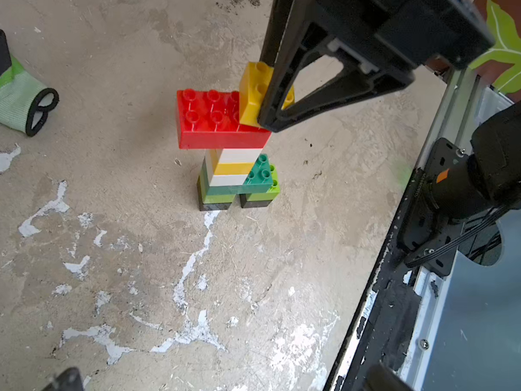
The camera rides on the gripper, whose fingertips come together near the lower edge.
Operator: Would a 9 in advance of the TCP along its approach vector fall short of the yellow brick seen at x=256, y=75? Reply YES or NO.
Robot: NO
Operator: What is the lateral distance, with direction, from the gripper tips to the yellow brick seen at x=256, y=75? Use inches.
Robot: 0.7 in to the right
Operator: Along the approach axis only, how far from the fingertips to the red lego brick seen at x=211, y=127? Use inches.
Robot: 5.3 in
